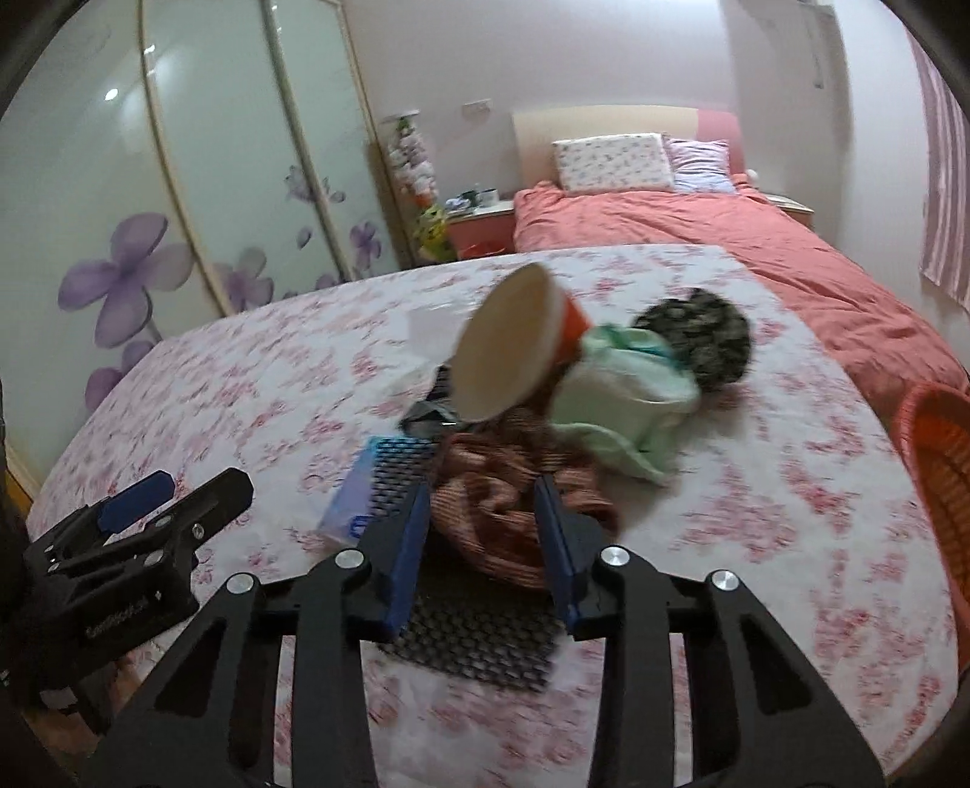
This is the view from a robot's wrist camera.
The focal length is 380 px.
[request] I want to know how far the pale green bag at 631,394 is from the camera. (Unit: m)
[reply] It's about 0.172 m away.
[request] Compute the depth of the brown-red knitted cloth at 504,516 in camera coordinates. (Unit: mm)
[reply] 136 mm or so.
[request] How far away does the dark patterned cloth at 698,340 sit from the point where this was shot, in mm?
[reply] 199 mm, roughly.
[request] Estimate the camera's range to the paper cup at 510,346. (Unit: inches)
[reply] Its depth is about 7.0 in.
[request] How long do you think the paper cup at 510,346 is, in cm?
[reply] My estimate is 8.0 cm.
